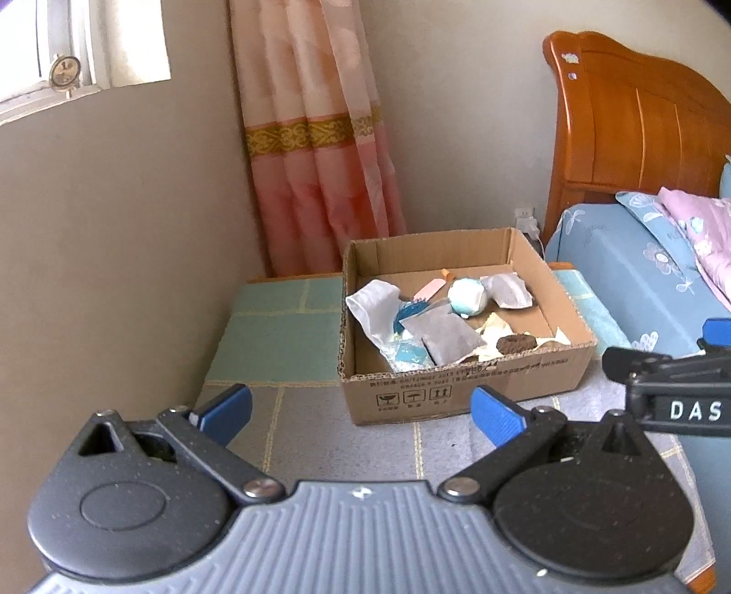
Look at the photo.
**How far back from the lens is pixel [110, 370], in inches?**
About 9.9 inches from the camera.

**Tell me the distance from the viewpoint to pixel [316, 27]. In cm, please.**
Close to 50.8 centimetres.

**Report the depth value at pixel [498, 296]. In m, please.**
0.407 metres.

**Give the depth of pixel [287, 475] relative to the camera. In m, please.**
About 0.295 metres.

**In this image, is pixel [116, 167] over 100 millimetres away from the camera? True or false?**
True.

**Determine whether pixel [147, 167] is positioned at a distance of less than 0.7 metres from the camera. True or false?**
True.

